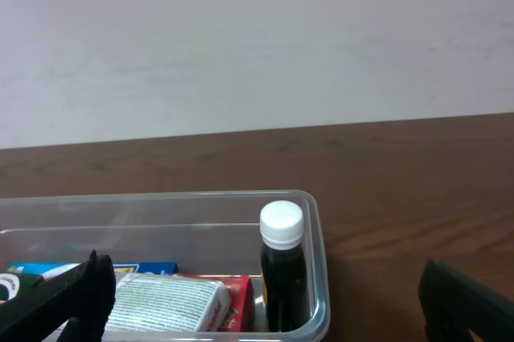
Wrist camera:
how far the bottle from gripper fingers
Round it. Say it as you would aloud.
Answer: eleven centimetres
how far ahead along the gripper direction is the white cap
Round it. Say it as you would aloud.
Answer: ten centimetres
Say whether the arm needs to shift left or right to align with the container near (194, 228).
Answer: left
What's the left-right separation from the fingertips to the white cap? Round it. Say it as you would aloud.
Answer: right: one centimetre
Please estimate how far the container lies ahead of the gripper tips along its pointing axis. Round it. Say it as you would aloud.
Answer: sixteen centimetres
